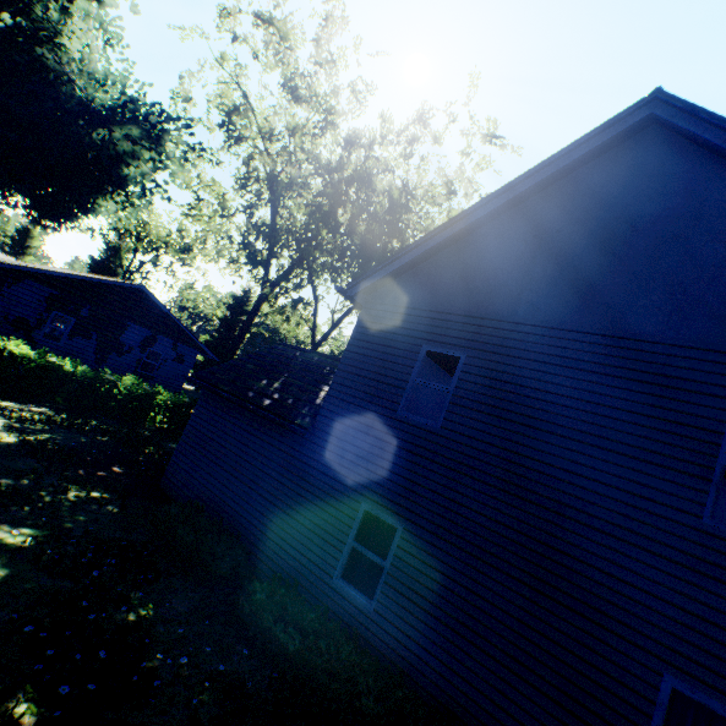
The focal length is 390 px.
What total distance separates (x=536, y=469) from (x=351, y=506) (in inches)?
146

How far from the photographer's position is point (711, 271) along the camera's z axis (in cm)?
591

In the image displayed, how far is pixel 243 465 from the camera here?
10.3 metres

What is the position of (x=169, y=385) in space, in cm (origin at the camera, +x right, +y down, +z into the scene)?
(-1251, 145, 2571)

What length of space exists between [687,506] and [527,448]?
7.08ft

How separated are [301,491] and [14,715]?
538cm

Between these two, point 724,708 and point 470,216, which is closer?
point 724,708

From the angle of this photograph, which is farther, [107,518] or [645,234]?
[107,518]

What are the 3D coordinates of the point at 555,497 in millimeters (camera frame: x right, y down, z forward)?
(3011, 2109, 6035)

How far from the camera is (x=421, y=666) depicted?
627cm

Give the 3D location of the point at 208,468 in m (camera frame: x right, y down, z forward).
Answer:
(-4.29, 2.94, 11.01)

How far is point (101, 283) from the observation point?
71.6 ft

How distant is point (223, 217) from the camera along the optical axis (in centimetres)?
2399

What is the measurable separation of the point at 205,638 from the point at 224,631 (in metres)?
0.42

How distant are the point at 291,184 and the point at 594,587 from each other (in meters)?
26.1

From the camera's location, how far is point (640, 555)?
5.23 meters

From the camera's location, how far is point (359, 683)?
18.1ft

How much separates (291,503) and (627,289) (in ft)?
25.9

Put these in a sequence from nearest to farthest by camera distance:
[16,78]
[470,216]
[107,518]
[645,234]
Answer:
[645,234] < [470,216] < [107,518] < [16,78]

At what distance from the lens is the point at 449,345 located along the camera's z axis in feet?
26.4

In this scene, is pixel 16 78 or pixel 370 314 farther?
pixel 16 78

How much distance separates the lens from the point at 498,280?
26.0 feet

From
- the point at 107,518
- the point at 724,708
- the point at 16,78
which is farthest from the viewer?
the point at 16,78
